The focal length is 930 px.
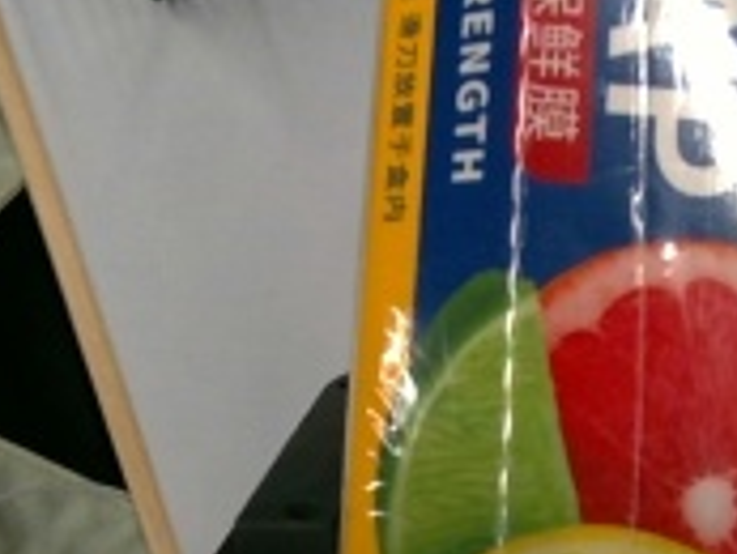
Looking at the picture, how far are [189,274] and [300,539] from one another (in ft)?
0.744

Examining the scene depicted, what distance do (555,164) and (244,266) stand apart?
226 mm

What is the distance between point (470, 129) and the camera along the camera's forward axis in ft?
0.251

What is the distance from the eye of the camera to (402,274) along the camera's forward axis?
7.6 cm

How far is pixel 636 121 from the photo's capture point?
74 millimetres

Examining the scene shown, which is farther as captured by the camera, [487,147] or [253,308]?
[253,308]

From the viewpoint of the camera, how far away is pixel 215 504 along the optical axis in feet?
0.932

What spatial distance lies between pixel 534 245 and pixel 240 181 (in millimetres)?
233

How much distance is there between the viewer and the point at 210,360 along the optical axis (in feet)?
0.955

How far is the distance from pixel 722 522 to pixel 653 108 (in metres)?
0.034

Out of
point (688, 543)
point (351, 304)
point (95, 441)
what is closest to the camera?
point (688, 543)

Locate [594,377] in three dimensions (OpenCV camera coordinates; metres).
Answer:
(0.017, 0.008, 0.070)

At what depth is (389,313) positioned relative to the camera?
7.5 centimetres

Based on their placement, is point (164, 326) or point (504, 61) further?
point (164, 326)

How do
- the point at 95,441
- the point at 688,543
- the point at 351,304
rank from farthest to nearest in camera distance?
the point at 95,441, the point at 351,304, the point at 688,543

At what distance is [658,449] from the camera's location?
6.8 centimetres

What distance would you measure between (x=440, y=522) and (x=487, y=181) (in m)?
0.027

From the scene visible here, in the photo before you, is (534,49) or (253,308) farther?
(253,308)

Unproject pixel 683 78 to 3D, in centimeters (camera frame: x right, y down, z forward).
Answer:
(2.6, -1.6, 7.4)

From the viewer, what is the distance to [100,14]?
1.042ft

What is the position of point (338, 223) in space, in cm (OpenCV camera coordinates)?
(-0.8, -1.6, 29.0)

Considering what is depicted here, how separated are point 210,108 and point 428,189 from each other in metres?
0.238

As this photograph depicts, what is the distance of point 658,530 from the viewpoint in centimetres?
6.6
